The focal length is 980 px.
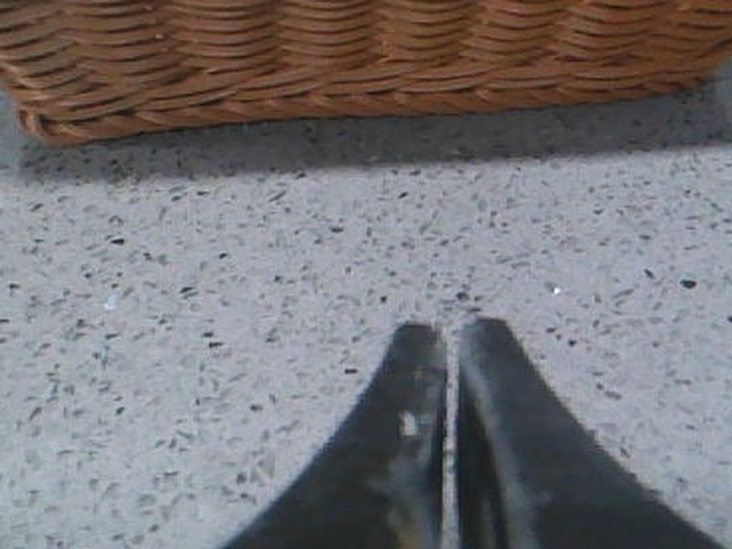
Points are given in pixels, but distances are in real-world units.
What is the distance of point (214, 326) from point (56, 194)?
59mm

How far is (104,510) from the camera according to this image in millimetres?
164

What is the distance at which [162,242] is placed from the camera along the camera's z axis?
0.211 meters

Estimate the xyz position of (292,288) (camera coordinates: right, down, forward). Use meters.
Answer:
(-0.015, 0.003, 0.198)

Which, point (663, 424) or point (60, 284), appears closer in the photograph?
point (663, 424)

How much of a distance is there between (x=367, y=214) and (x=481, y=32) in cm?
4.7

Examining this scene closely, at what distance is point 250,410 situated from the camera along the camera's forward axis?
176 mm

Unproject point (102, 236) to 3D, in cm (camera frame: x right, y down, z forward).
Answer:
(-5.5, -0.8, 21.4)

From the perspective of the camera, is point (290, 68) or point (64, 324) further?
point (290, 68)

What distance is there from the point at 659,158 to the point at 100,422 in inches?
5.20

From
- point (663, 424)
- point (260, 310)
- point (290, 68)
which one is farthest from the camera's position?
point (290, 68)

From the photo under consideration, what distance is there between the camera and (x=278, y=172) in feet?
0.746

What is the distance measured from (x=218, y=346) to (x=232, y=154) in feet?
0.203

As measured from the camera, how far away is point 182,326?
192 mm

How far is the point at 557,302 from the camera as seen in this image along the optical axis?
0.624ft

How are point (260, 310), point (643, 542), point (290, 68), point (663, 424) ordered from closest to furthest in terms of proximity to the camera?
point (643, 542) < point (663, 424) < point (260, 310) < point (290, 68)

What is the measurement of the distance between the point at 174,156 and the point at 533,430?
16.5 centimetres

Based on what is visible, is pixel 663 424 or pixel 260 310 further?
pixel 260 310

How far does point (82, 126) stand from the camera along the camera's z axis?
0.769ft

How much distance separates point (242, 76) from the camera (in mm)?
218

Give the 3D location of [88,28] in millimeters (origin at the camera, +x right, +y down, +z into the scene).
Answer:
(-56, -49, 199)

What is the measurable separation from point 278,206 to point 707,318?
9.3 cm

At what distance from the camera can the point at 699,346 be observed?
17.9 centimetres
